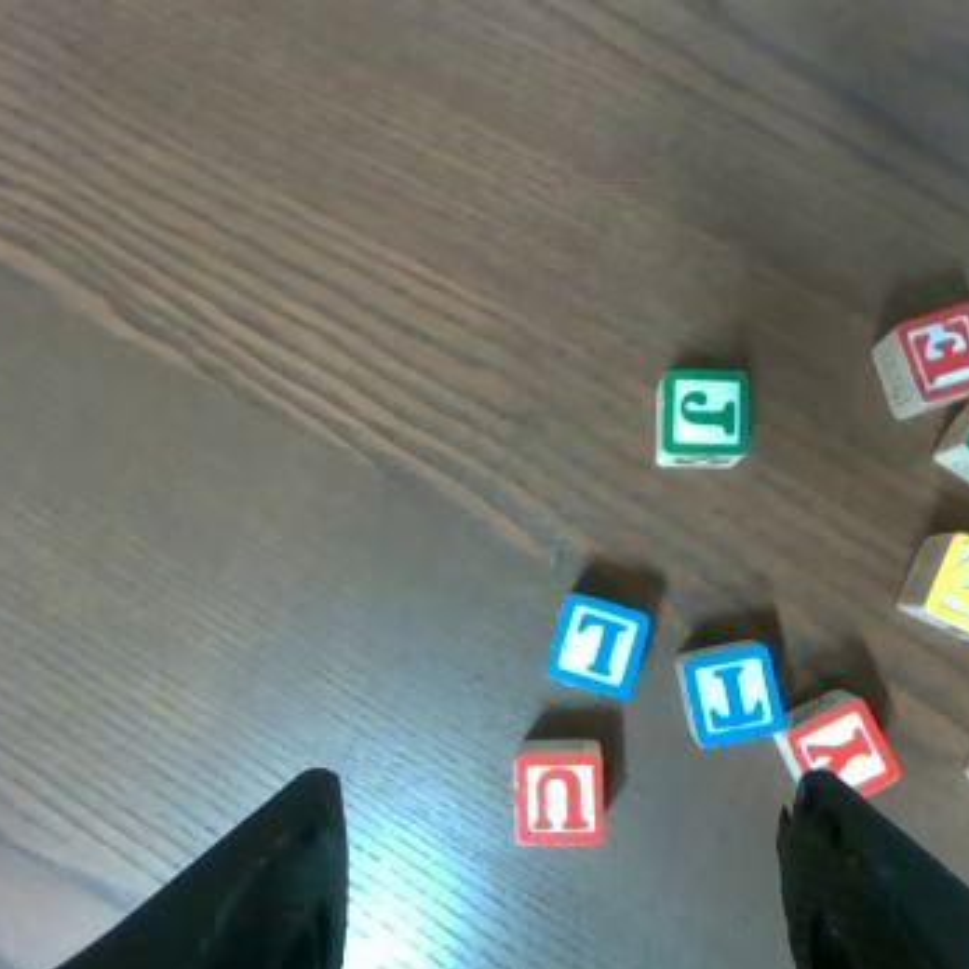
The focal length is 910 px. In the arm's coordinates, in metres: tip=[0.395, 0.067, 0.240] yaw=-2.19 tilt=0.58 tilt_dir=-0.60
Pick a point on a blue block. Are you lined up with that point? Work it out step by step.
Blue block: at (601, 629)
Going straight down, the gripper lands at: (560, 679)
Error right in the picture ≈ 0.014 m
Error up in the picture ≈ 0.017 m
Picture right, in the arm's axes = (cos(yaw), sin(yaw)) = (cos(-2.19), sin(-2.19)) = (-0.580, -0.814)
Picture up, in the arm's axes = (-sin(yaw), cos(yaw)) = (0.814, -0.580)
Move = error right · picture right + error up · picture up = 0.014 · (-0.580, -0.814) + 0.017 · (0.814, -0.580) = (0.006, -0.021) m
New position = tip + move = (0.395, 0.067) + (0.006, -0.021) = (0.401, 0.046) m
Distance to move = √(0.006² + (-0.021)²) = 0.022 m
Lined up (within 0.02 m)? 0.022 ≥ 0.02, so no
